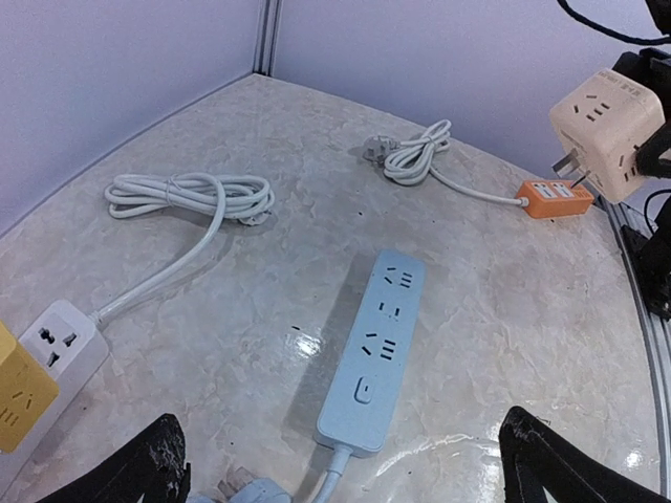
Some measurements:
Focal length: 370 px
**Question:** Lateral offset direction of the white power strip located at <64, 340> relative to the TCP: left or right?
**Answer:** Left

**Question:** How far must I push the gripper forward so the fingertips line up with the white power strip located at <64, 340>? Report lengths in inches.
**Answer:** 4 in

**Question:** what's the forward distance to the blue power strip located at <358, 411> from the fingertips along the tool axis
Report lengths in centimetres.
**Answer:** 9 cm

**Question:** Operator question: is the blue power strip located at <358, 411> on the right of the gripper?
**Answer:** Yes

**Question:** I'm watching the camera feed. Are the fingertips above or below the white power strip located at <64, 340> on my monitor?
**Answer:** Below

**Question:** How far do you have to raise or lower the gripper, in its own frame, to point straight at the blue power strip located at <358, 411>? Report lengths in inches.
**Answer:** Down by 4 in

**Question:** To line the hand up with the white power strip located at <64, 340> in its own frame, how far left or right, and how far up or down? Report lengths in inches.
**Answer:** Left by 7 in; down by 2 in

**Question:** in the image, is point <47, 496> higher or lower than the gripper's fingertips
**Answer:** Lower

